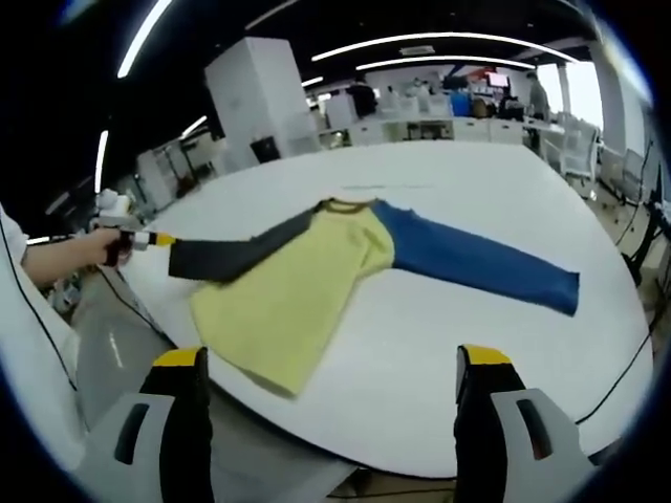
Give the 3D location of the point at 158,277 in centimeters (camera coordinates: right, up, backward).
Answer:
(-51.9, -7.4, -51.8)

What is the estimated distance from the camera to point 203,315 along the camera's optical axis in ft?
1.085

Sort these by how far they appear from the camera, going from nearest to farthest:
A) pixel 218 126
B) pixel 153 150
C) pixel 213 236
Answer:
pixel 213 236 → pixel 218 126 → pixel 153 150

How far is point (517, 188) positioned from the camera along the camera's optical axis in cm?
40.9

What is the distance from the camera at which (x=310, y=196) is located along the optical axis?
648 mm

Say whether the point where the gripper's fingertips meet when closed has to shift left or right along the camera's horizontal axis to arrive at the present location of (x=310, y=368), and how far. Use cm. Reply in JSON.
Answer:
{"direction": "left", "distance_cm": 3.4}

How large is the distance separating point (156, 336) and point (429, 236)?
55.1 cm

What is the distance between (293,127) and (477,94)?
466.9cm

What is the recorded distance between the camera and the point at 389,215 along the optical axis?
0.437m

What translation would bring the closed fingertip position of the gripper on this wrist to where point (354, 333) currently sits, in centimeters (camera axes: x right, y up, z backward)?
(1.6, -4.1, -12.2)

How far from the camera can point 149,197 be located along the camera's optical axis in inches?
166.35

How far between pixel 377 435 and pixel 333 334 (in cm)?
13.3

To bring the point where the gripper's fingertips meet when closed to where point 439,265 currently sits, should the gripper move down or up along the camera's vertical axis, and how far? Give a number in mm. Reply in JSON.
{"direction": "up", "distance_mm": 36}

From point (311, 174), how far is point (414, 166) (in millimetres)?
405

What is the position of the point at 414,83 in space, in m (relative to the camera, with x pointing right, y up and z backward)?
(2.327, 4.752, -4.581)

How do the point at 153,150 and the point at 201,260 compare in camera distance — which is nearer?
the point at 201,260

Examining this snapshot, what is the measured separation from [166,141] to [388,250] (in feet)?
21.428

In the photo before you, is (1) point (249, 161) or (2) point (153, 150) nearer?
(1) point (249, 161)

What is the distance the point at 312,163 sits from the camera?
3.329 feet

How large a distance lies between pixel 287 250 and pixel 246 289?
11.3 centimetres

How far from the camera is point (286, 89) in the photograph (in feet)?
8.502

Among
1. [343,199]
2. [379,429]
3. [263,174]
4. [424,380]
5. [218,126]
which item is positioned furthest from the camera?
[218,126]

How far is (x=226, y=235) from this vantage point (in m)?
0.591

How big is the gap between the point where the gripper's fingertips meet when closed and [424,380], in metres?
0.119

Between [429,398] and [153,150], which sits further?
[153,150]

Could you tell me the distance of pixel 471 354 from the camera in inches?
3.30

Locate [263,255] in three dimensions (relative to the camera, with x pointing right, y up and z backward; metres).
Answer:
(-0.137, -0.005, -0.434)
